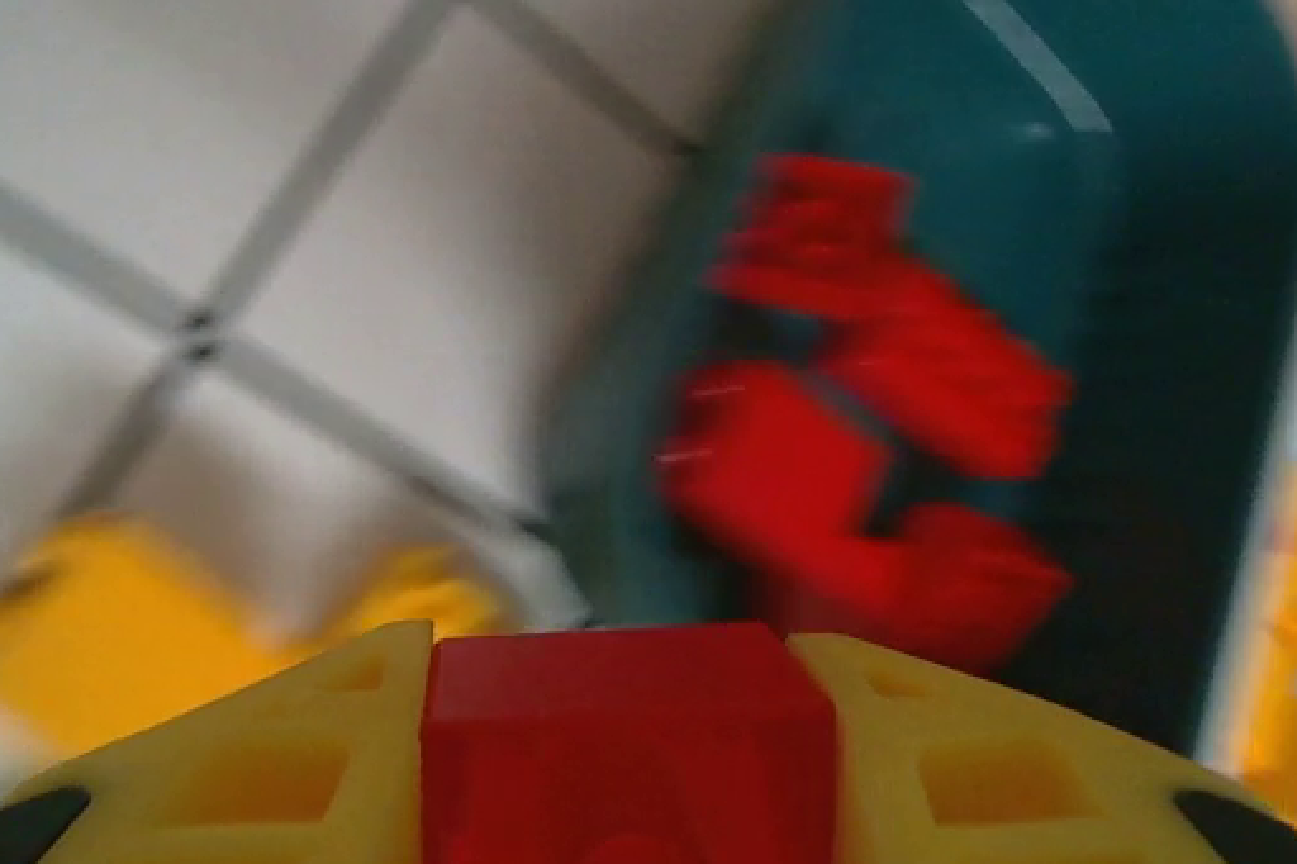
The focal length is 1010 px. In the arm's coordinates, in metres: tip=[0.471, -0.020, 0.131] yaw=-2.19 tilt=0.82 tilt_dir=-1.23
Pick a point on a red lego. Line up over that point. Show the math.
Red lego: at (632, 784)
Where the gripper would land: (615, 684)
Offset right in the image: about -0.012 m
Offset up in the image: about -0.002 m
Image right, in the arm's axes = (cos(yaw), sin(yaw)) = (cos(-2.19), sin(-2.19)) = (-0.580, -0.814)
Image up, in the arm's axes = (-sin(yaw), cos(yaw)) = (0.814, -0.580)
Move = offset right * image right + offset up * image up = -0.012 * (-0.580, -0.814) + (-0.002) * (0.814, -0.580) = (0.005, 0.011) m
Target = tip + move = (0.471, -0.020) + (0.005, 0.011) = (0.476, -0.009) m
Length of the move = sqrt(0.005^2 + 0.011^2) = 0.012 m
Lined up before moving (within 0.02 m)? 0.012 < 0.02, so yes
